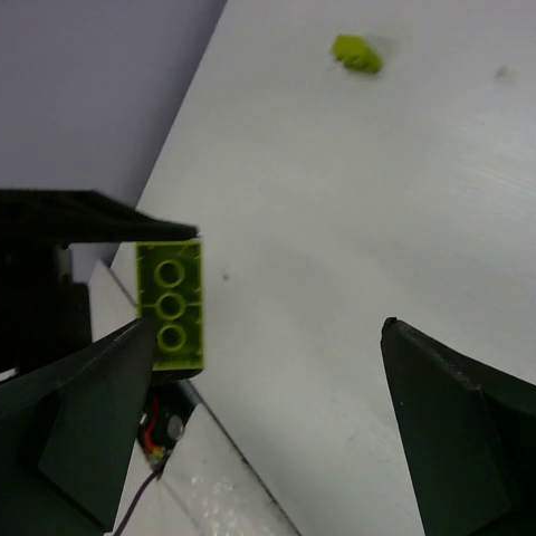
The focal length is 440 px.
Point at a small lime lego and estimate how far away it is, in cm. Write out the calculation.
Location: (357, 53)
Edges: (332, 47), (380, 59)
Span in the image = sqrt((380 - 332)^2 + (59 - 47)^2) = 49 px
Physical span ≈ 5.2 cm
Depth = focal length * physical span / span in the image = 440 * 5.2 / 49 = 46.7 cm
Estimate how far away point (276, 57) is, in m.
0.57
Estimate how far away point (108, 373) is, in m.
0.11
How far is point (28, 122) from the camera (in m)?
0.64
